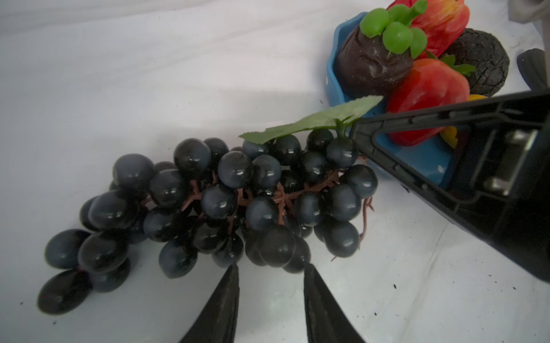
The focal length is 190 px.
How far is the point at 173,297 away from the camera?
0.370ft

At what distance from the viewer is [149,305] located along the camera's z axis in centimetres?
10.9

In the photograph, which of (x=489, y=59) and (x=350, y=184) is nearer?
(x=350, y=184)

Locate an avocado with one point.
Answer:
(479, 62)

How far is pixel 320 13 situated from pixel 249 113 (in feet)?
0.537

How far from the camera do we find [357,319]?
5.43 inches

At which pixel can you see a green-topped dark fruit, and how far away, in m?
[375,65], 0.147 m

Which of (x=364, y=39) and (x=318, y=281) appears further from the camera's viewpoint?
(x=364, y=39)

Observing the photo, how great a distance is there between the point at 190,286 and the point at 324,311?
87 mm

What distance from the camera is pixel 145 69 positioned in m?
0.149

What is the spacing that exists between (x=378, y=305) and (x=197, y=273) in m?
0.134

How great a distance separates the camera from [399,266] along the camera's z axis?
0.525 feet

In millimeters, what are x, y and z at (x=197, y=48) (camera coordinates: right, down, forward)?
(-65, -96, 168)

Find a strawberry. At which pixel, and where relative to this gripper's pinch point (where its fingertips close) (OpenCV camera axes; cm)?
[429, 89], offset (12.4, -10.8, 5.7)

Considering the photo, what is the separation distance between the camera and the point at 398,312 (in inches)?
5.84

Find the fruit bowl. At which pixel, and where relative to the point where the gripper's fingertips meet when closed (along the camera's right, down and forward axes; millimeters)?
(336, 86), offset (54, -115, 70)

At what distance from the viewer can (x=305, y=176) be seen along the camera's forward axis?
10.8 centimetres

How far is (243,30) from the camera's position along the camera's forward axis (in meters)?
0.188

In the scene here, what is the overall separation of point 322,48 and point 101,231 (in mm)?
236

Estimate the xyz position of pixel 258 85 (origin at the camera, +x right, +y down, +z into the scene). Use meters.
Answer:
(-0.012, -0.069, 0.174)

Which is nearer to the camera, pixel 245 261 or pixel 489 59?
pixel 245 261

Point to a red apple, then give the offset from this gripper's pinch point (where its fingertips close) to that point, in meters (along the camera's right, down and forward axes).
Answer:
[441,21], offset (0.140, -0.164, 0.064)
